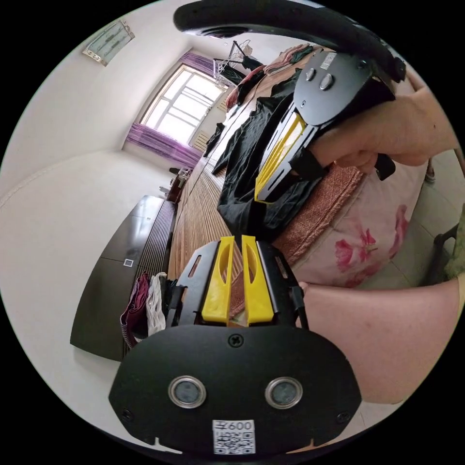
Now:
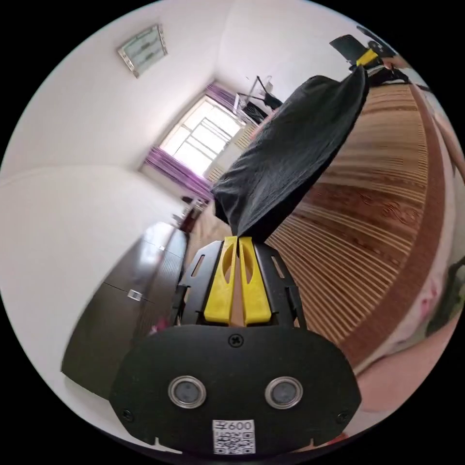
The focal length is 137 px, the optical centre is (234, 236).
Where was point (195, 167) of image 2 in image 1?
[179, 136]
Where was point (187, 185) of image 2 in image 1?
[172, 156]
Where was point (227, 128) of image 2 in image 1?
[208, 93]
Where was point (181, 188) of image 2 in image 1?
[167, 159]
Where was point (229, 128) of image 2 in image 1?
[211, 93]
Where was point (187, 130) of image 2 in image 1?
[168, 101]
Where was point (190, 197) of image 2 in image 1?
[177, 167]
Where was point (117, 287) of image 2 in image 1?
[114, 259]
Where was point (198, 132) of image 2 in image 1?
[179, 101]
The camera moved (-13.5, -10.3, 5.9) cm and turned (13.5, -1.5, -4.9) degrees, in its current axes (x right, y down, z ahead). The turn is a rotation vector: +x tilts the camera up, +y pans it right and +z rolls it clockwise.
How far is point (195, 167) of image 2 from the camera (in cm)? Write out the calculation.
Match in image 1: (179, 136)
Lens distortion: too large to triangulate
Depth ~ 485.1 cm
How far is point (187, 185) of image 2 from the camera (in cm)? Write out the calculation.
Match in image 1: (172, 156)
Lens distortion: too large to triangulate
Depth ~ 479.3 cm
